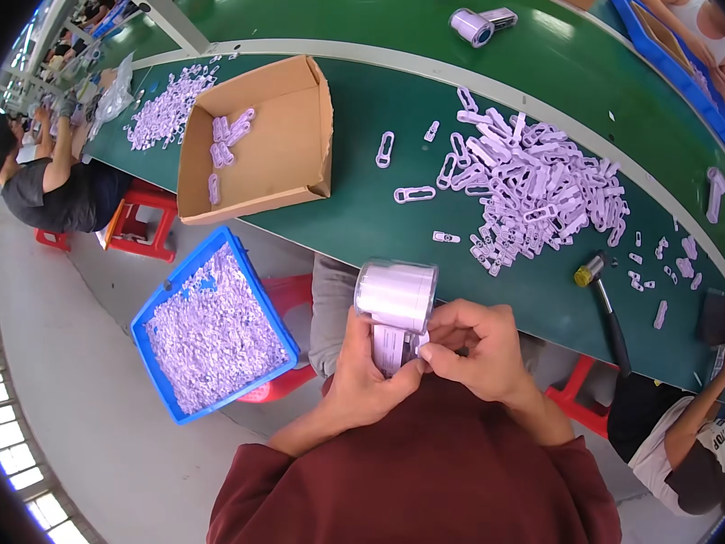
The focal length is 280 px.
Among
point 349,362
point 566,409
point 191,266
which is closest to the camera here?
point 349,362

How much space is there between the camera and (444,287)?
34.1 cm

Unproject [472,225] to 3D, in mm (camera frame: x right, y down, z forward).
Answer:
(136, -57, 325)

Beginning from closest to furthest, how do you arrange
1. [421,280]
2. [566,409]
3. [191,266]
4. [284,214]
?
[421,280] → [284,214] → [191,266] → [566,409]

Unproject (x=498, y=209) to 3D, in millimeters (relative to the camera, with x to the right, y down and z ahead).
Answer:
(172, -79, 316)

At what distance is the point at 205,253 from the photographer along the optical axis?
64.2 cm

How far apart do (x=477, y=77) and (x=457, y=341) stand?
1.232 feet

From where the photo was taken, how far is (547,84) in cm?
30.1

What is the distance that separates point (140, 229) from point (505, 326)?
1700mm

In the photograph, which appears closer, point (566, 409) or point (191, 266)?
point (191, 266)

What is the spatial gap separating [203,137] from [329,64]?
0.783ft

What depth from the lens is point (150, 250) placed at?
41.71 inches

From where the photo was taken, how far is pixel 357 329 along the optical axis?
9.90 inches

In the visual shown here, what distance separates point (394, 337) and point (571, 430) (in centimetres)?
31.4

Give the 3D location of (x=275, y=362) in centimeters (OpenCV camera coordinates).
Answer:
(-21.2, 21.9, 62.7)

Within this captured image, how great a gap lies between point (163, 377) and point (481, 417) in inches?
34.02

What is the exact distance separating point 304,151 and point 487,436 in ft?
1.409

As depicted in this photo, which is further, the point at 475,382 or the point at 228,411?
the point at 228,411

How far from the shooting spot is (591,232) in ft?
0.964

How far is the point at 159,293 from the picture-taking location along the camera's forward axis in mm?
631

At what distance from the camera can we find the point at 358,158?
355mm

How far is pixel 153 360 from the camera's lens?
0.658 meters
